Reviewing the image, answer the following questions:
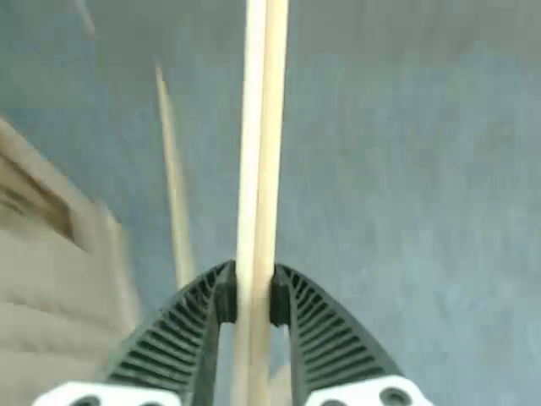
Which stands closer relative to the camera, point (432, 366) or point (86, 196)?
point (432, 366)

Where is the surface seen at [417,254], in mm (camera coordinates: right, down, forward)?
(90, 33, 249)

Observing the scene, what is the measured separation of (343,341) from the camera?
0.090 metres

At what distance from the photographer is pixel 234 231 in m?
0.255

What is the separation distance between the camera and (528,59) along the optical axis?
0.293 m

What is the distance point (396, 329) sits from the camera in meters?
0.235

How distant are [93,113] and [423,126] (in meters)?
0.242

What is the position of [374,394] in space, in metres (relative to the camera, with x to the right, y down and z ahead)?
(0.019, 0.038, 0.076)

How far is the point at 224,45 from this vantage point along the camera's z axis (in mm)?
298

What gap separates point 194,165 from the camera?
0.887 feet

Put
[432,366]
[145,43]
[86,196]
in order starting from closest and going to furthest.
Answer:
[432,366], [86,196], [145,43]

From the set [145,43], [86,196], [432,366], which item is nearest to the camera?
[432,366]

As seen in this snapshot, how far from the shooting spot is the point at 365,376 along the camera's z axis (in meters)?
0.081

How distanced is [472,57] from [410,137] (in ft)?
0.282

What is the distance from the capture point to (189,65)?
0.294m

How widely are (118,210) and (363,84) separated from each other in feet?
0.653

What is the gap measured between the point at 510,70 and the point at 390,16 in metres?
0.100

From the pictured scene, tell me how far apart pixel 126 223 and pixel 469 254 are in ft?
0.748

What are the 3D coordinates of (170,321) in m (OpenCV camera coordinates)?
(-0.027, 0.030, 0.095)

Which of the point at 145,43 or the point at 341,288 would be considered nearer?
the point at 341,288

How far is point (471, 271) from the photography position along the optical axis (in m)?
0.245

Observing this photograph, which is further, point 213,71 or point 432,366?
point 213,71
